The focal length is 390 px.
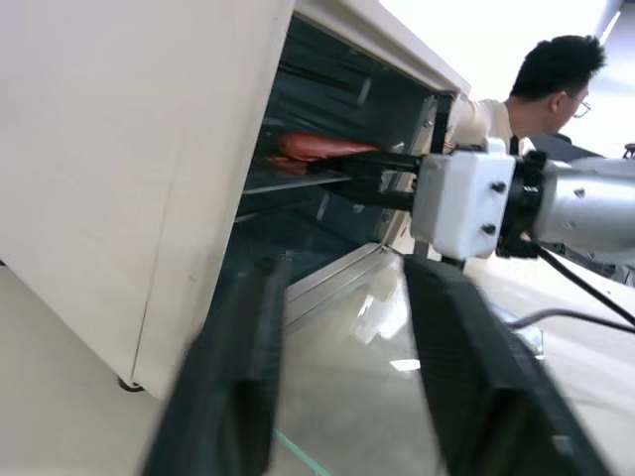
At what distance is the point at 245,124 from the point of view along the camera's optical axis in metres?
0.110

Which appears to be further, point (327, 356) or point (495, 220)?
point (327, 356)

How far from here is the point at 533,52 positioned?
95.8cm

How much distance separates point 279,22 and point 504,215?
0.145 metres

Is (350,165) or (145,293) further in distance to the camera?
(350,165)

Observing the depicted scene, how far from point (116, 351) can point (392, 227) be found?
0.288m

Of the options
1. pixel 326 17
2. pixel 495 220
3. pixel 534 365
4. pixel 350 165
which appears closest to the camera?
pixel 534 365

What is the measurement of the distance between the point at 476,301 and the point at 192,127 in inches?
3.97

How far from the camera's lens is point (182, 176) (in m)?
0.131

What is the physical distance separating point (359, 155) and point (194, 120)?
153 mm

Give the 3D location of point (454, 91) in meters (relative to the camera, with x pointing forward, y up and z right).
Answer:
(0.294, 0.111, 0.105)

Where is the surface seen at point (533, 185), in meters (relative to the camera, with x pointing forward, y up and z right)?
(0.195, 0.027, 0.109)

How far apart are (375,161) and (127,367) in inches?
7.02

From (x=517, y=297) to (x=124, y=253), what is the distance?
44.4cm

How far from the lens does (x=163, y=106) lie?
0.444ft

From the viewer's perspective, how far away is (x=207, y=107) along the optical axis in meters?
0.123

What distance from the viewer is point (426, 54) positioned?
0.222 m

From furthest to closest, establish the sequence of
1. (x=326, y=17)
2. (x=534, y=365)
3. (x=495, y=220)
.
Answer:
(x=495, y=220) → (x=326, y=17) → (x=534, y=365)

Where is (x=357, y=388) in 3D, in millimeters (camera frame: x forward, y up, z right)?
(264, -101, 29)

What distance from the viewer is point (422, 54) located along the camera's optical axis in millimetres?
219

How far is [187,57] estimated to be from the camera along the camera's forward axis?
0.414 feet

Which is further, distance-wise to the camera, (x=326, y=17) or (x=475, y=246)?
(x=475, y=246)

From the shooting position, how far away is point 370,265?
0.371 metres
